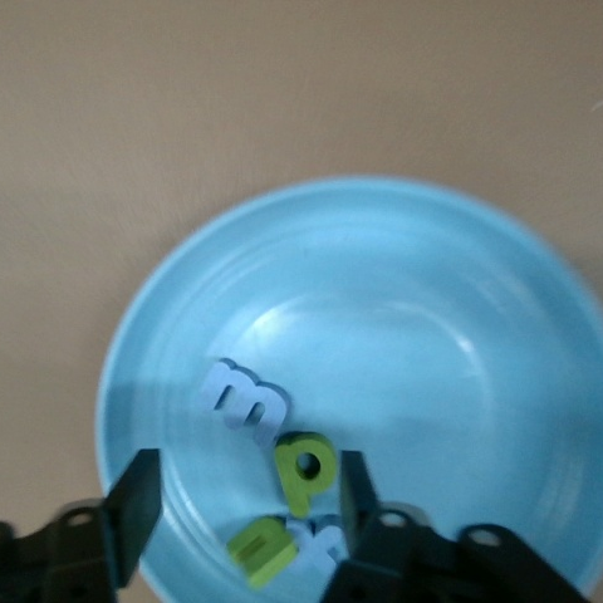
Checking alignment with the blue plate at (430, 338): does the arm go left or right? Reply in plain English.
The blue plate at (430, 338) is positioned to the gripper's right.
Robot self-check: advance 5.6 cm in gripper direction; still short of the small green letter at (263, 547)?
nope
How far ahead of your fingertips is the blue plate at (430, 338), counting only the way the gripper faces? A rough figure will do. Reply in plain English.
The approach depth from the fingertips to the blue plate at (430, 338) is about 0.04 m.
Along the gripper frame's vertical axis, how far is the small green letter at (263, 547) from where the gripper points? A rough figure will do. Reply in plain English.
The gripper's vertical error to the small green letter at (263, 547), expressed in its own frame, is 0.04 m down.
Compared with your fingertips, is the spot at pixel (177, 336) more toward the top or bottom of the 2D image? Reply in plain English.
The spot at pixel (177, 336) is nearer the top of the 2D image than the fingertips.
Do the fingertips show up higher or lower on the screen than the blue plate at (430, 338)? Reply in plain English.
The fingertips are lower in the photo.
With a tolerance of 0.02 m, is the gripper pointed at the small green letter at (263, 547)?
nope
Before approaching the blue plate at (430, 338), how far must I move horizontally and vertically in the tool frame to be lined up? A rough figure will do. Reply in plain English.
The alignment correction needed for the blue plate at (430, 338) in the gripper frame is 0.07 m right and 0.05 m up.
